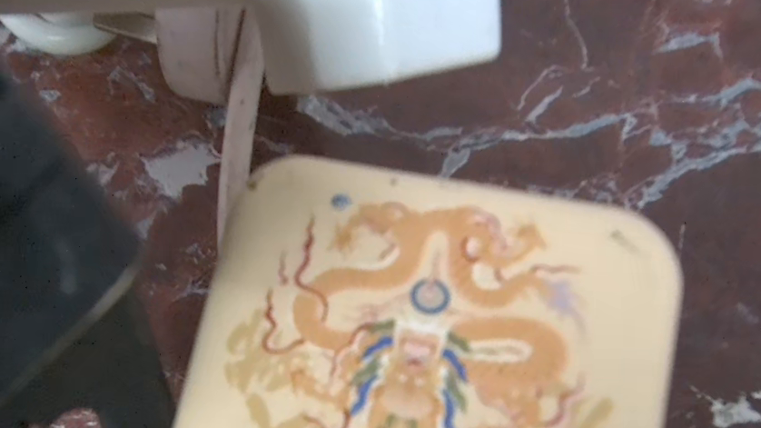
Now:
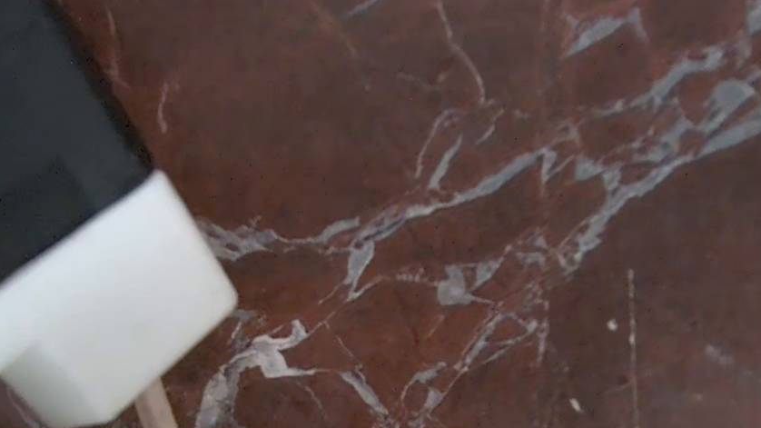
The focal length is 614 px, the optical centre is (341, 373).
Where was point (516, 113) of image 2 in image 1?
[609, 82]
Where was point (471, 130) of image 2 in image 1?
[571, 85]
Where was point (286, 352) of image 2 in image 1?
hidden
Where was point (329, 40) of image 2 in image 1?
out of view
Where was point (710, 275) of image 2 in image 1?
[748, 246]
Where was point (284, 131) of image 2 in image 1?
hidden
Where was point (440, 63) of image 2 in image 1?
[556, 30]
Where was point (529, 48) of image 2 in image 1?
[629, 39]
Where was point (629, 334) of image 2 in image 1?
hidden
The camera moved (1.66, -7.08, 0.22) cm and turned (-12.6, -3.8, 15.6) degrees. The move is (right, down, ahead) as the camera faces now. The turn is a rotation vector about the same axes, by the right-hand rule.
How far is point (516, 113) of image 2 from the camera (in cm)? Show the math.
Same point in image 1: (609, 82)
Lens distortion: small, but non-square pixels can throw off triangulation
Depth ≈ 13.8 cm
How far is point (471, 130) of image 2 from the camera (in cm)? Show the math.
Same point in image 1: (571, 85)
Lens distortion: small, but non-square pixels can throw off triangulation
Depth ≈ 14.0 cm
